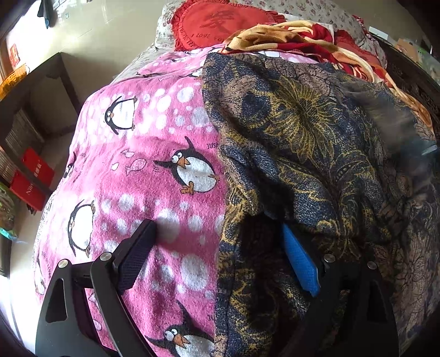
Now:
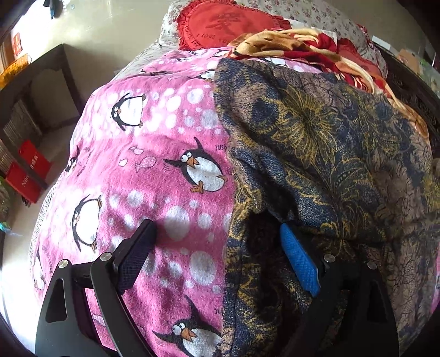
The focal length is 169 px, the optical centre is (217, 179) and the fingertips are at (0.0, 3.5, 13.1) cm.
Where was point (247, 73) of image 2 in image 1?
[234, 66]
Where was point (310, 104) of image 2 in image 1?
[305, 94]
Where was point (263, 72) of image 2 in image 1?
[254, 64]
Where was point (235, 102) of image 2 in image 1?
[224, 97]
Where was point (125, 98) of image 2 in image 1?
[117, 102]
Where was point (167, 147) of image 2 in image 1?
[158, 148]
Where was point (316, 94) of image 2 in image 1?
[313, 84]
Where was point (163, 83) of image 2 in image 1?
[154, 83]
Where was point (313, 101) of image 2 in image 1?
[309, 91]
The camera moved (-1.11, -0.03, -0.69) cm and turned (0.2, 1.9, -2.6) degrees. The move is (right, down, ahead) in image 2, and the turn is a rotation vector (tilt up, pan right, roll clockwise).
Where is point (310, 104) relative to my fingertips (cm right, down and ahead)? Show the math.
Match in image 1: (305, 94)
Lens distortion: too large to triangulate
Depth by eye ≈ 14.6 cm
Right of the camera ≈ 9.8 cm
Down from the camera ≈ -7.9 cm
Offset = (right, down, depth) − fingertips = (9.8, -7.9, 14.6) − (0.0, 3.5, 13.1) = (9.8, -11.4, 1.5) cm
Between the fingers? no
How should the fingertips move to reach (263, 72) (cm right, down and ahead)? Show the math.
Match in image 1: (254, 64)
Lens distortion: too large to triangulate
Depth by eye ≈ 14.6 cm
Right of the camera ≈ 4.8 cm
Down from the camera ≈ -11.1 cm
Offset = (right, down, depth) − fingertips = (4.8, -11.1, 14.6) − (0.0, 3.5, 13.1) = (4.8, -14.6, 1.5) cm
Between the fingers? no
